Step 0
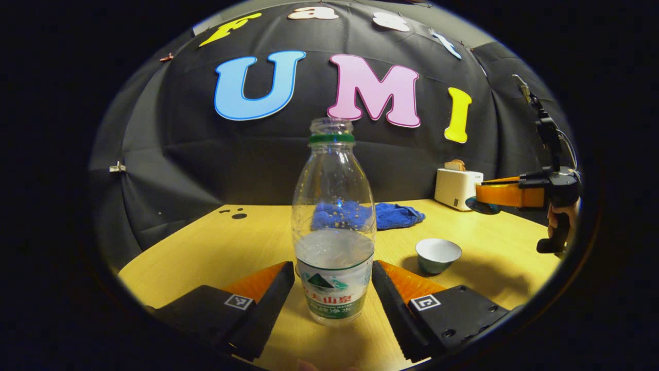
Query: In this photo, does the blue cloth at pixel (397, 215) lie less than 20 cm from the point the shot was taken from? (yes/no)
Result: no
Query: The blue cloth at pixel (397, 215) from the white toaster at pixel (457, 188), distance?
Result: 33 cm
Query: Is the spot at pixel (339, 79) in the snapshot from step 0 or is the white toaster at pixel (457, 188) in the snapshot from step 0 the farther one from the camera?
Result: the white toaster at pixel (457, 188) in the snapshot from step 0
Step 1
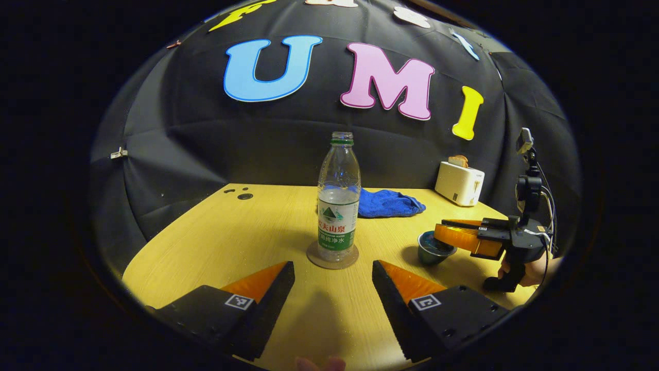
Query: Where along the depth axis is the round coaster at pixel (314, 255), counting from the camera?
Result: 27 cm
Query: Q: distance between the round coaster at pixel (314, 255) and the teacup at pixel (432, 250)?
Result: 21 cm
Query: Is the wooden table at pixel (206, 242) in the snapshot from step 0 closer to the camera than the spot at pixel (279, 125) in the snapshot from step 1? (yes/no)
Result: yes
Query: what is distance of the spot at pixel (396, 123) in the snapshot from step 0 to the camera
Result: 51 cm
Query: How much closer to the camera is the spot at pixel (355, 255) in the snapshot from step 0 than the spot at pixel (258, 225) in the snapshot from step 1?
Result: 25 cm
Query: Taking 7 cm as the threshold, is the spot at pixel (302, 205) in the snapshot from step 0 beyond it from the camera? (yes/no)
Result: yes
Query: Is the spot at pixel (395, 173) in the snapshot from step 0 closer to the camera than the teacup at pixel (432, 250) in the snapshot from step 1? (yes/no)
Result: no
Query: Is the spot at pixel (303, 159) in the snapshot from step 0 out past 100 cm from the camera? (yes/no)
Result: no
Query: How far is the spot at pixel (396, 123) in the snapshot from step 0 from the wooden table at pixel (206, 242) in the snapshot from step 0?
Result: 69 cm
